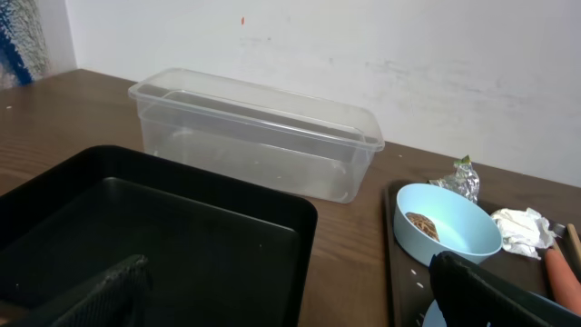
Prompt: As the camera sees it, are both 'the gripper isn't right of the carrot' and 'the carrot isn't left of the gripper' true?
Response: Yes.

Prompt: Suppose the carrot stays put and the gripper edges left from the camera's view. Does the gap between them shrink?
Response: No.

